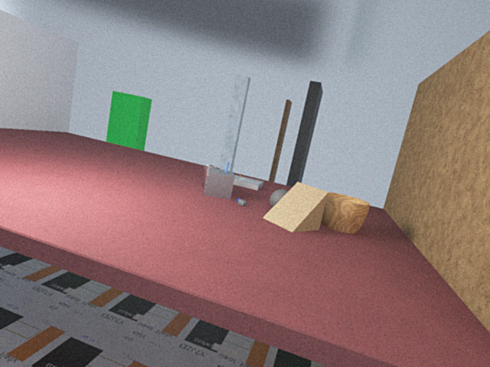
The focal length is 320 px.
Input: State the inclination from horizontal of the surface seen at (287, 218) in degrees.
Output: 44 deg
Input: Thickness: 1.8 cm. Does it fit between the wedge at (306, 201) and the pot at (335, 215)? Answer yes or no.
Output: yes
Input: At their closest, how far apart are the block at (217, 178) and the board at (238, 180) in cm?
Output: 15.6 cm
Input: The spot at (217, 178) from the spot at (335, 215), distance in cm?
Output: 32.7 cm
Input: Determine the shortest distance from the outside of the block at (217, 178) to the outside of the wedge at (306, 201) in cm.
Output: 15.1 cm
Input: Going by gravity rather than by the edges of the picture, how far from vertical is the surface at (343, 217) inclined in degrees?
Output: 10 deg
